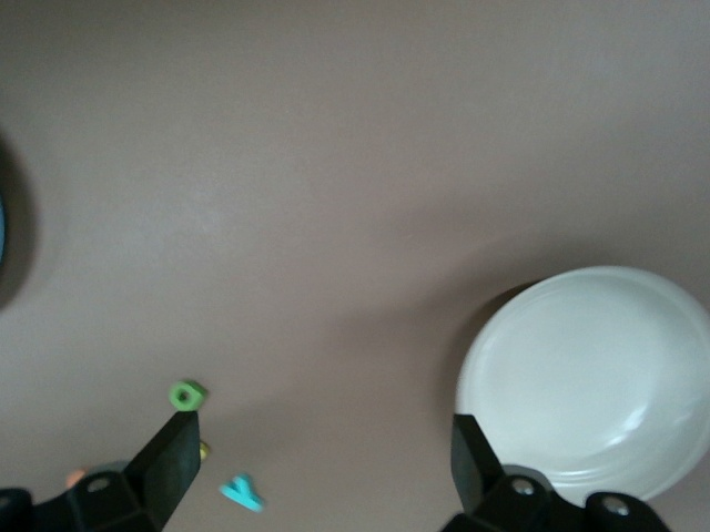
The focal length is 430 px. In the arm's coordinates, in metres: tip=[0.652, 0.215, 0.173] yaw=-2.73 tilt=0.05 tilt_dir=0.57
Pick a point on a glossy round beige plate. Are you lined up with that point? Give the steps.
Glossy round beige plate: pixel (588, 377)
Spot straight below the gripper: (353, 314)
Error right in the image ~ 0.186 m
Error up in the image ~ -0.053 m
Image right, in the arm's axes = (cos(yaw), sin(yaw)) = (cos(-2.73), sin(-2.73)) = (-0.916, -0.400)
Image up, in the arm's axes = (-sin(yaw), cos(yaw)) = (0.400, -0.916)
Move = error right * image right + error up * image up = 0.186 * (-0.916, -0.400) + (-0.053) * (0.400, -0.916) = (-0.192, -0.026) m
Goal = tip + move = (0.652, 0.215) + (-0.192, -0.026) = (0.460, 0.189) m
Length of the move = sqrt((-0.192)**2 + (-0.026)**2) = 0.194 m
Lined up (within 0.02 m)? 0.194 >= 0.02, so no
